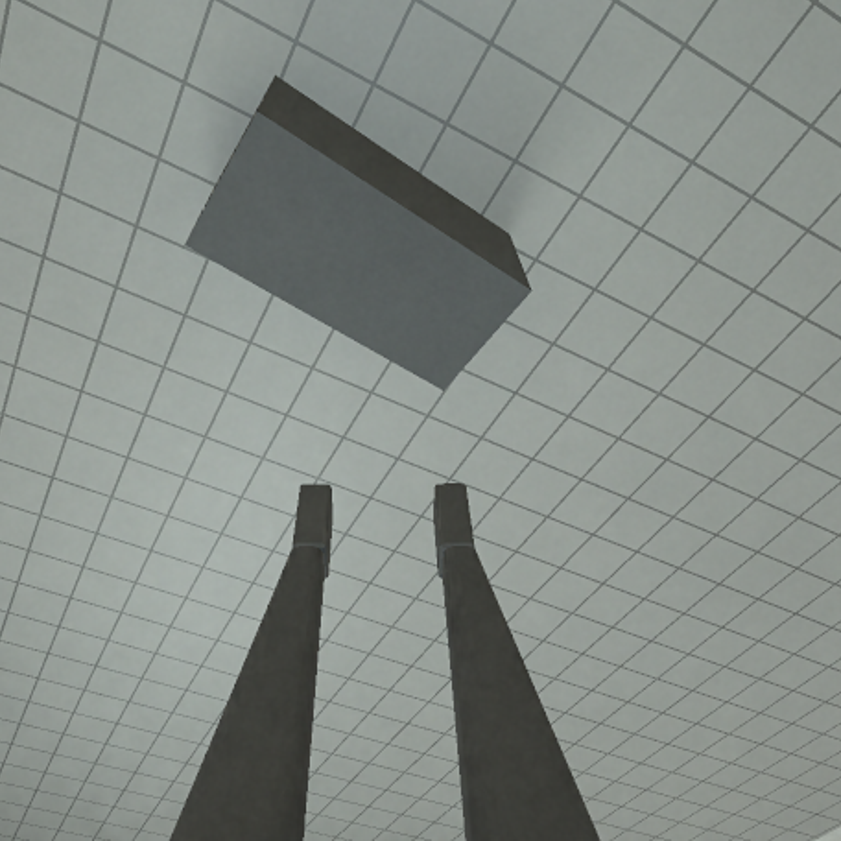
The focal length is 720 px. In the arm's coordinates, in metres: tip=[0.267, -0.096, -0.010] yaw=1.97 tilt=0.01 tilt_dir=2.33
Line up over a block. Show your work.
Block: at (358, 238)
Where the gripper would land: (379, 312)
Offset right in the image ≈ -0.005 m
Offset up in the image ≈ 0.037 m
Image right, in the arm's axes = (cos(yaw), sin(yaw)) = (cos(1.97), sin(1.97)) = (-0.389, 0.921)
Image up, in the arm's axes = (-sin(yaw), cos(yaw)) = (-0.921, -0.389)
Move = offset right × image right + offset up × image up = -0.005 × (-0.389, 0.921) + 0.037 × (-0.921, -0.389) = (-0.032, -0.019) m
Goal = tip + move = (0.267, -0.096) + (-0.032, -0.019) = (0.235, -0.115) m
Distance to move = √((-0.032)² + (-0.019)²) = 0.037 m
Lined up before the move (within 0.02 m)? 0.037 ≥ 0.02, so no
